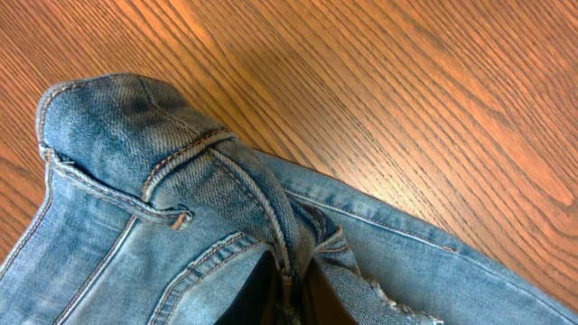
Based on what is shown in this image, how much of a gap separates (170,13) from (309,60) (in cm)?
10.5

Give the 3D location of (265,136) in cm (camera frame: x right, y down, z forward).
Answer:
(-1.7, -1.9, 21.2)

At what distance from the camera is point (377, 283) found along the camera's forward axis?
0.21 metres

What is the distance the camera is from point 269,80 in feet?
0.69

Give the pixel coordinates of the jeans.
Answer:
(135, 135)

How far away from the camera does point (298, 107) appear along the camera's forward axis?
0.695 feet

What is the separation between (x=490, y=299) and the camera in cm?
21.5

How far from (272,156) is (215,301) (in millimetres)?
110

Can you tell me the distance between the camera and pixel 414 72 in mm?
213

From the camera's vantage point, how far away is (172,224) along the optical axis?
20.2 centimetres

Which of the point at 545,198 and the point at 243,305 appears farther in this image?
the point at 545,198

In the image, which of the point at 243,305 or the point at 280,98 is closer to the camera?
the point at 243,305

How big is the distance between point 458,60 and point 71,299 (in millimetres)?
329

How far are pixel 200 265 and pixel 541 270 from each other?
252 millimetres

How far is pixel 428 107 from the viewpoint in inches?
8.39

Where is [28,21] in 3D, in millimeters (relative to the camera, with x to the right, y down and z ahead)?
(-187, -102, 208)

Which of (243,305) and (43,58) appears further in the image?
(43,58)

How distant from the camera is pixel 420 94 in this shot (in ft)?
0.70
